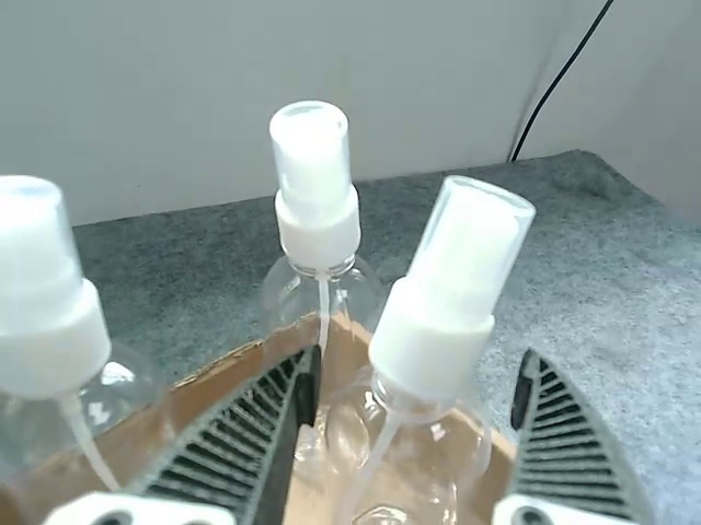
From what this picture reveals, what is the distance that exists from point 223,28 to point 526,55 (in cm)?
23.2

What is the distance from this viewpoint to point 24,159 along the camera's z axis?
0.30 meters

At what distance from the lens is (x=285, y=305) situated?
15.2 centimetres

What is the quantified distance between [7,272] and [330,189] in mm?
67

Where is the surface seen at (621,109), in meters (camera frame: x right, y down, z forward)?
(0.240, -0.143, 0.460)

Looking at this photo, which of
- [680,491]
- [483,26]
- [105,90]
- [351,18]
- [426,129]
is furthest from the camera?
[426,129]

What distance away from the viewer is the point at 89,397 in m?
0.11

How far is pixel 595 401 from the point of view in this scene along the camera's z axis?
23.9 centimetres

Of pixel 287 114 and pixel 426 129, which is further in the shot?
pixel 426 129

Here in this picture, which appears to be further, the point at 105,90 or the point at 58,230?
the point at 105,90

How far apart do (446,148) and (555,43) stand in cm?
11.6

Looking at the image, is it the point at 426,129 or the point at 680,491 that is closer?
the point at 680,491

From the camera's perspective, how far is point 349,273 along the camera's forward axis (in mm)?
150

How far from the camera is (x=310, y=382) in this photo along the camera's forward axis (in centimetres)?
11.4

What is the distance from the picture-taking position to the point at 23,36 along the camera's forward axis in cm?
26.4

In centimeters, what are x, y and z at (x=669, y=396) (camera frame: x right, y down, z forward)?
(15.1, 6.6, 24.3)

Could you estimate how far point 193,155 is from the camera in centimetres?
33.9

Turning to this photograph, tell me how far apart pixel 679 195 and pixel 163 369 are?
1.935 ft

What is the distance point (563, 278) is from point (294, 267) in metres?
0.23

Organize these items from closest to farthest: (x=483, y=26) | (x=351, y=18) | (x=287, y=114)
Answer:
(x=287, y=114)
(x=351, y=18)
(x=483, y=26)

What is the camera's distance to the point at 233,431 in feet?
0.31

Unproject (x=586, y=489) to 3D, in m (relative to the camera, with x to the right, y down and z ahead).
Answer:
(0.036, 0.037, 0.080)

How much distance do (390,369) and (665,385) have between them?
0.21 metres
